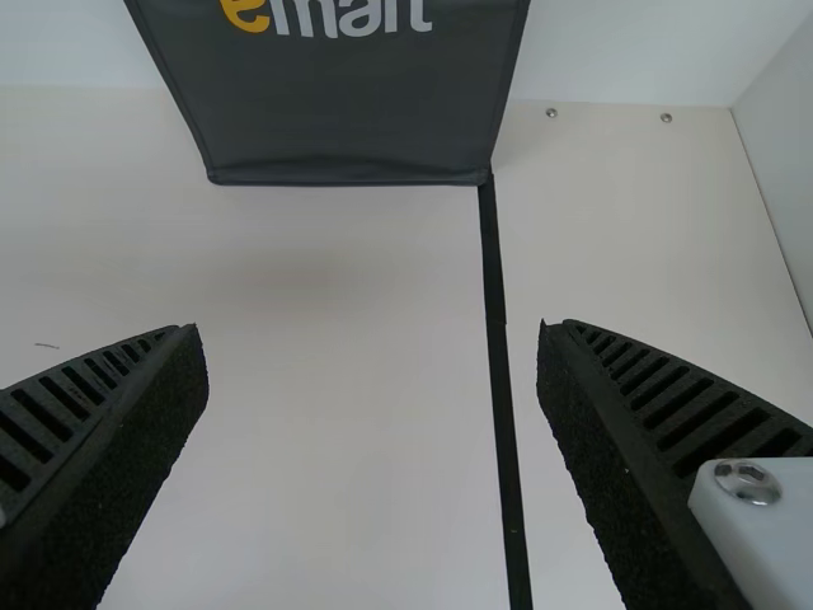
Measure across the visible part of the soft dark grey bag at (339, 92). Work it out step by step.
Actual size: about 29.0 cm
Edge pixels: (172, 92), (507, 92)
Apparent size = 507 - 172 = 335 px
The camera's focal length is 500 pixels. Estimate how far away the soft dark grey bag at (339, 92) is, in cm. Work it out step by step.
Distance = focal length * actual size / apparent size = 500 * 29.0 / 335 = 43.3 cm
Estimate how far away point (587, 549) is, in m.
0.393
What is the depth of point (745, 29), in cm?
51.6
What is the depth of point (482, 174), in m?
0.530
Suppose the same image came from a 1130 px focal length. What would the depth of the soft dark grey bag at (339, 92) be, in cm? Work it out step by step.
Distance = focal length * actual size / apparent size = 1130 * 29.0 / 335 = 97.8 cm
